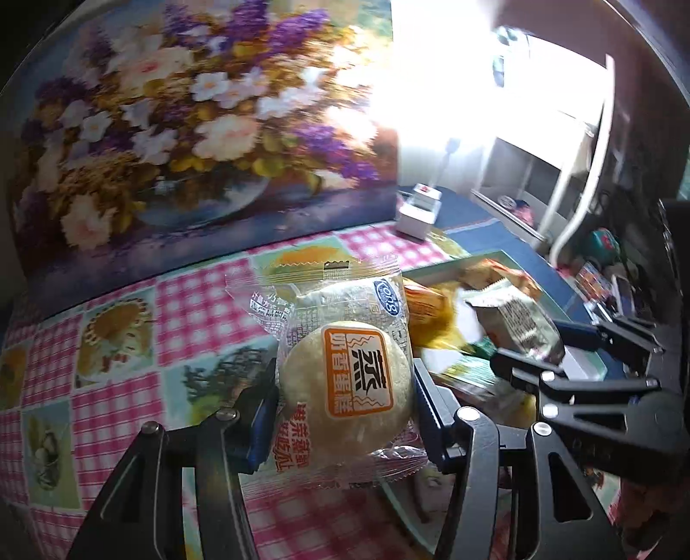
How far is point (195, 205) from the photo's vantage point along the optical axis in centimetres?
26.2

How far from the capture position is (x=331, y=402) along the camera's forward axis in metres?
0.077

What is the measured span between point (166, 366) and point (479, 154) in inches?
28.17

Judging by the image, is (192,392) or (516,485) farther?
(192,392)

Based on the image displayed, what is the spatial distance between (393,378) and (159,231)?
1.004ft

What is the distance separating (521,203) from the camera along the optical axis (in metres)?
0.631

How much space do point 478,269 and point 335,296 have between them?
23.5cm

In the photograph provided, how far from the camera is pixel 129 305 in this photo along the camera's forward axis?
23.6 cm

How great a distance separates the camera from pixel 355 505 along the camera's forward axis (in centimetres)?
14.1

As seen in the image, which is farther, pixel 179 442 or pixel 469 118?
pixel 469 118

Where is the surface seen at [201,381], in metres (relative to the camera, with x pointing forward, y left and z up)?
(0.193, 0.121, -0.073)

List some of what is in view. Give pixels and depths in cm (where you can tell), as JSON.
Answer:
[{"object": "checked tabletop", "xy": [130, 345], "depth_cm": 20.2}, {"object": "pale green packet", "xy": [513, 319], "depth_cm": 15.0}, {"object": "tray", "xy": [431, 272], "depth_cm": 28.8}, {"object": "clear-wrapped round cake", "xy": [345, 384]}]

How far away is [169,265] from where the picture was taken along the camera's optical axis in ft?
0.906

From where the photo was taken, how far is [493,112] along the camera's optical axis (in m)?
0.432

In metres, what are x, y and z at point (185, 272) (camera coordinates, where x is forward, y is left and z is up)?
(0.283, 0.194, 0.029)

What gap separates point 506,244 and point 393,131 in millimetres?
273

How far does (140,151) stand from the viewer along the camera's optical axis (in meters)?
0.197
